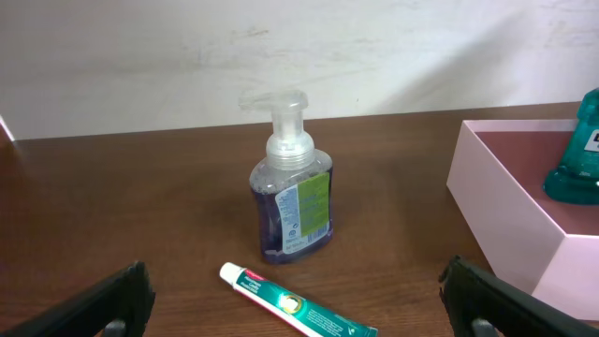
Compared with the jaws, the teal mouthwash bottle at (x=571, y=186) is off to the right.
The shallow white-walled box at (x=535, y=232) sits 210 mm from the gripper's fingertips.
Looking down the gripper's axis, the fingertips are behind the teal mouthwash bottle at (x=571, y=186) by 213 mm.
With respect to the gripper tips, the lateral displacement of the soap pump bottle at (x=292, y=174) is 6 mm left.
The along-axis distance from the fingertips to the soap pump bottle at (x=292, y=174) works out to 157 mm.
